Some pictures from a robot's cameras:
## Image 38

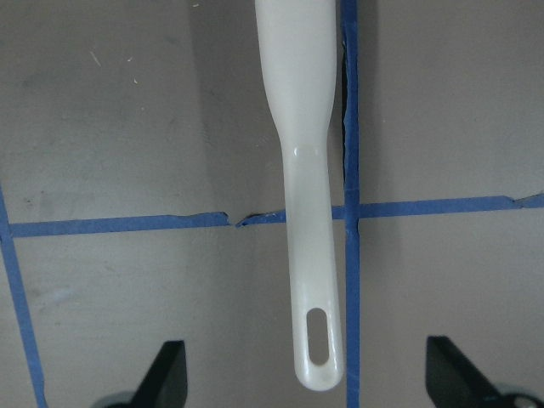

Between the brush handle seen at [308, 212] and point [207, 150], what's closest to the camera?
It's the brush handle seen at [308, 212].

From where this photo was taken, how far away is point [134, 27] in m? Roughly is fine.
About 0.24 m from the camera.

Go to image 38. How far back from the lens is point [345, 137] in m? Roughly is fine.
Depth: 0.25 m.

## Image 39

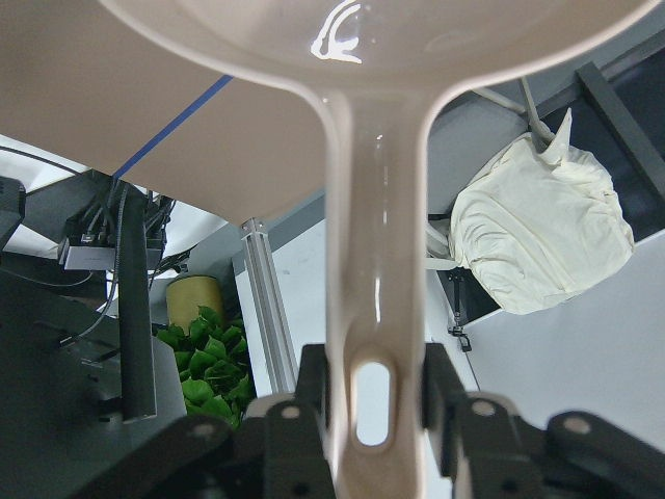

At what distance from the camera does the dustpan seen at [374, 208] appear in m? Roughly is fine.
Looks like 0.15 m.

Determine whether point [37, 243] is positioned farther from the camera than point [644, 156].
No

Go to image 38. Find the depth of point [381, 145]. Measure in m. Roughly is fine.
0.25 m or so.

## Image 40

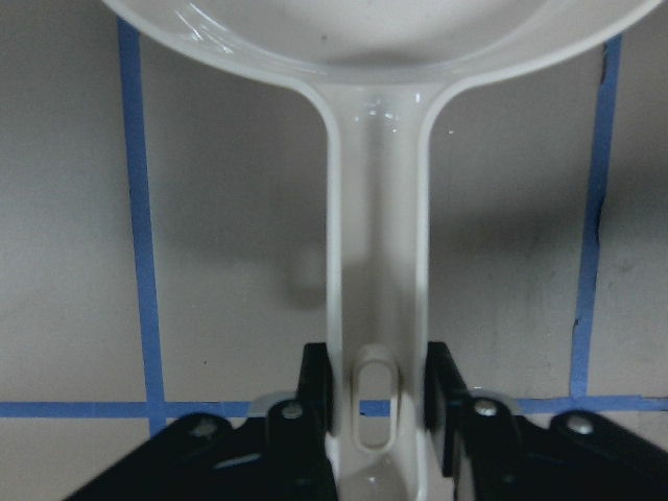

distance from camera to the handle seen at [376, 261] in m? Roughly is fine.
About 0.16 m.

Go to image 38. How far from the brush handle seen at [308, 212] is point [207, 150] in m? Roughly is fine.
Approximately 0.10 m.

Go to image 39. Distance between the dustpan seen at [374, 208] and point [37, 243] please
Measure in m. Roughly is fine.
Roughly 0.79 m in a straight line.

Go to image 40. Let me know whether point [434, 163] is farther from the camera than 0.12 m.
Yes

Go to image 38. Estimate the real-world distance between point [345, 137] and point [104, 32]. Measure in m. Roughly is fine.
It's about 0.16 m.

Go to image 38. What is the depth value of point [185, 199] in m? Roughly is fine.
It's 0.26 m away.

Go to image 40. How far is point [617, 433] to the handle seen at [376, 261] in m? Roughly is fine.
About 0.09 m apart.

